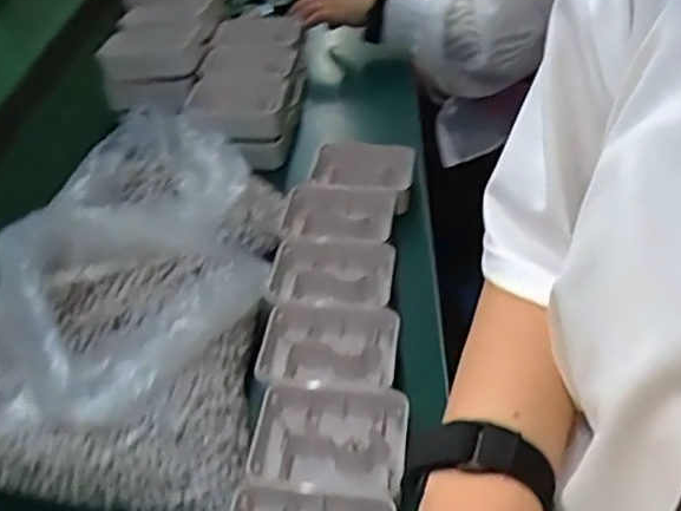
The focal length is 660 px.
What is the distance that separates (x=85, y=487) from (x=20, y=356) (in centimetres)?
11.5

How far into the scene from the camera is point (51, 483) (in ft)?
1.700

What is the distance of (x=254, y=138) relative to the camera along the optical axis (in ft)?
2.871

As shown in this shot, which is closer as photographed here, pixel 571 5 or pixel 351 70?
pixel 571 5

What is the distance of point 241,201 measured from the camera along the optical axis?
0.739m

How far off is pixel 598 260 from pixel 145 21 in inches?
34.39

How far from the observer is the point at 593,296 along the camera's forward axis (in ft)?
0.778

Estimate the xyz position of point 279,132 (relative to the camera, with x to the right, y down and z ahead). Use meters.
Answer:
(-0.081, -0.163, 0.877)

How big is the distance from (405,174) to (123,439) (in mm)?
467

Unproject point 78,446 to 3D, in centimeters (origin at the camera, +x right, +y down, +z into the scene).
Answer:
(-20.4, 14.9, 51.5)

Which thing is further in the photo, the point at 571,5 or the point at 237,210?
the point at 237,210

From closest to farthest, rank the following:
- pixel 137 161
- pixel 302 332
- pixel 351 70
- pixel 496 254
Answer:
pixel 496 254, pixel 302 332, pixel 137 161, pixel 351 70

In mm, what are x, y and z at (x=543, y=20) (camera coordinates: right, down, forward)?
(315, -365, 1026)

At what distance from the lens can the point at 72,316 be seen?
25.42 inches

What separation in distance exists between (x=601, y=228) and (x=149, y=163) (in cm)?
70.1

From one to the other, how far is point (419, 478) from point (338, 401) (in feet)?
1.067

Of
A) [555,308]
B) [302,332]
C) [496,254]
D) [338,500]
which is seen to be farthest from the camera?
[302,332]

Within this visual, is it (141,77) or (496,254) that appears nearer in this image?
(496,254)

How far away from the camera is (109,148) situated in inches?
32.32

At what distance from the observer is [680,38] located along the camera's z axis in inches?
8.26

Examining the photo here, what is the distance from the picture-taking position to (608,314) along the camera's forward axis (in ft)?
0.748

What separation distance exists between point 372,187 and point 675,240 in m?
0.626

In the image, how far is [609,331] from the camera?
0.228 meters
